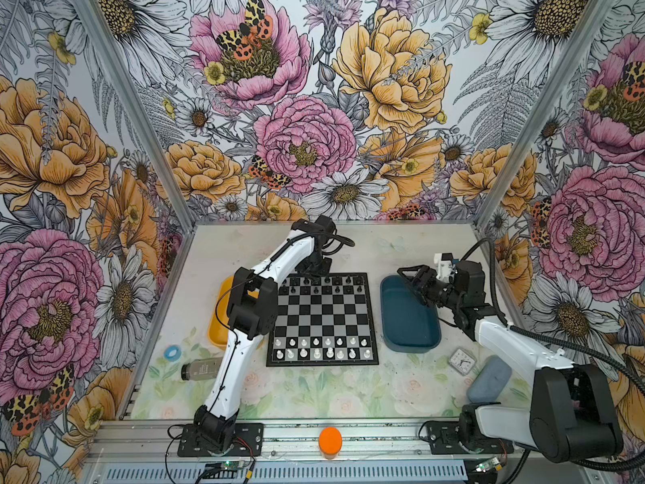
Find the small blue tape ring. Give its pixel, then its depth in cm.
(172, 353), 89.9 cm
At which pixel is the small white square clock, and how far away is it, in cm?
(461, 360), 86.3 cm
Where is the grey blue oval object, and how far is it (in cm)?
(489, 382), 81.2 cm
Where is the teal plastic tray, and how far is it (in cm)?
(410, 324), 93.2 cm
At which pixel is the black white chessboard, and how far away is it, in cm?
(321, 319), 94.7 cm
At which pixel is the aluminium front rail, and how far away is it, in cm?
(133, 440), 76.9 cm
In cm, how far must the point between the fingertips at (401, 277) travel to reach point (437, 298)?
13.2
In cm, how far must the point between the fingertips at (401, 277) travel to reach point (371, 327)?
18.4
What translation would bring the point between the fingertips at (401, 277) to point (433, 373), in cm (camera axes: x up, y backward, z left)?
-26.9, 0.6, -8.7
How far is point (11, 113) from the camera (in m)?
0.556
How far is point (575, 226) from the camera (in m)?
0.816
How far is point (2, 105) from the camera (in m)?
0.539
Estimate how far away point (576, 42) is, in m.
0.770
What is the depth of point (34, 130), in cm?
59.9
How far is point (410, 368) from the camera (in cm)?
86.9
